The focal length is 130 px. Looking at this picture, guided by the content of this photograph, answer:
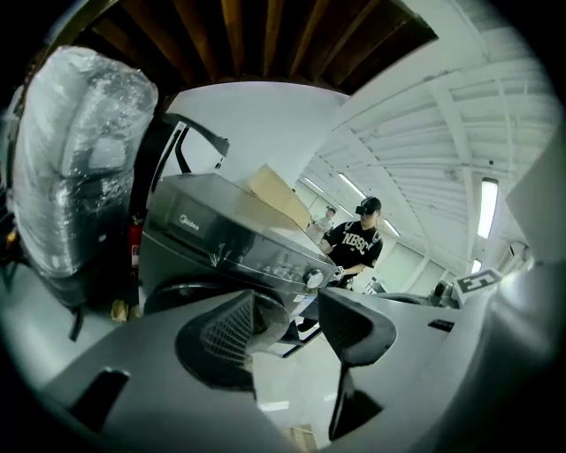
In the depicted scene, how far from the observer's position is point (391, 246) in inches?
186.60

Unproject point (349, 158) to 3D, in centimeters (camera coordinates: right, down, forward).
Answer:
(154.7, -157.5, 277.9)

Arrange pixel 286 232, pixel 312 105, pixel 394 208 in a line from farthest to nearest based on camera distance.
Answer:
1. pixel 394 208
2. pixel 312 105
3. pixel 286 232

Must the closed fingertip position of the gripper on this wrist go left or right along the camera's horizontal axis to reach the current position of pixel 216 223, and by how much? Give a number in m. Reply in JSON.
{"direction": "left", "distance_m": 0.150}

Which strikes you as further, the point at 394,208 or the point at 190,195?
the point at 394,208

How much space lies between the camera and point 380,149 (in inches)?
71.87

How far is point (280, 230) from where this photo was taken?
0.44m

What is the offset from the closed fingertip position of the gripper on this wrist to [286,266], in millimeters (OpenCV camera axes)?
(-3, 59, 242)

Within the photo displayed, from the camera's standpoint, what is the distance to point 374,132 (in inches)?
62.24

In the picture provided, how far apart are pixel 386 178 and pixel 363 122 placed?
1.45 metres

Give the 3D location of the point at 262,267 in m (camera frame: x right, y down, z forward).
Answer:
(-0.056, 0.107, 0.328)

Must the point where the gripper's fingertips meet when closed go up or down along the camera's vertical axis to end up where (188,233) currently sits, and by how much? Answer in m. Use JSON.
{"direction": "up", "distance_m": 0.037}

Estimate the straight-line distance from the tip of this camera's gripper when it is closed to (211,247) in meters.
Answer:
0.24

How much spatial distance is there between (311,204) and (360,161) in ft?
11.60

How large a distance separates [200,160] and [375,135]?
2.41 meters

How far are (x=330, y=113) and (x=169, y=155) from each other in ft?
5.92

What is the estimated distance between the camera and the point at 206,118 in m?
1.00

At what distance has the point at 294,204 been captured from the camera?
1.02 metres

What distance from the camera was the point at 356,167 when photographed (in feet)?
9.56

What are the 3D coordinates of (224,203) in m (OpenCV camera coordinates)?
(-0.154, -0.055, 0.323)

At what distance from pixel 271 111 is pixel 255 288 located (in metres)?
1.62

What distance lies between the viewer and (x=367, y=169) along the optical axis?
104.63 inches

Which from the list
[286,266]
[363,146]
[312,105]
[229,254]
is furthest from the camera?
[363,146]

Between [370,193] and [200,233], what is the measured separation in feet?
14.79

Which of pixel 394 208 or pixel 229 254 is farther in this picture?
pixel 394 208

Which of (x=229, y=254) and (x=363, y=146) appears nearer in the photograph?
(x=229, y=254)

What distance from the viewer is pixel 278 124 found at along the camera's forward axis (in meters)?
1.25
